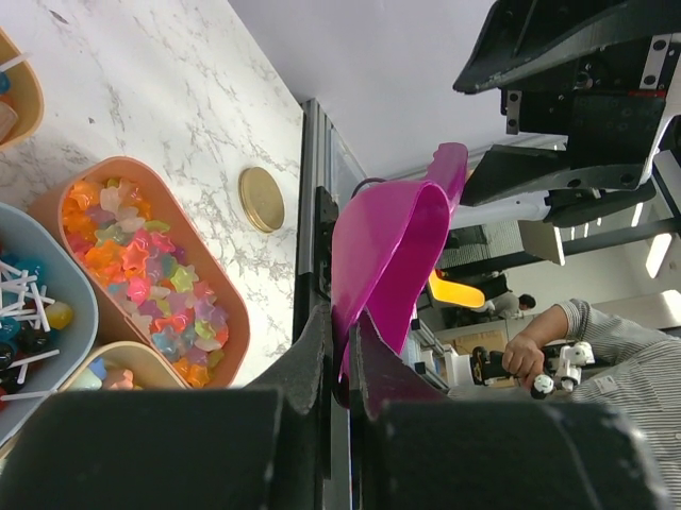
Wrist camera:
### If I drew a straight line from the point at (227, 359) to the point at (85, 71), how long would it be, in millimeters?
260 millimeters

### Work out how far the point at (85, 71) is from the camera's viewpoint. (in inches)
12.9 inches

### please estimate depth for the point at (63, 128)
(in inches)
11.8 inches

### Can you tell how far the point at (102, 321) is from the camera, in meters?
0.262 meters

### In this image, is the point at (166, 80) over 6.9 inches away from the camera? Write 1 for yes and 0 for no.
1

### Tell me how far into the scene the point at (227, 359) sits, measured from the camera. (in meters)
0.360 meters

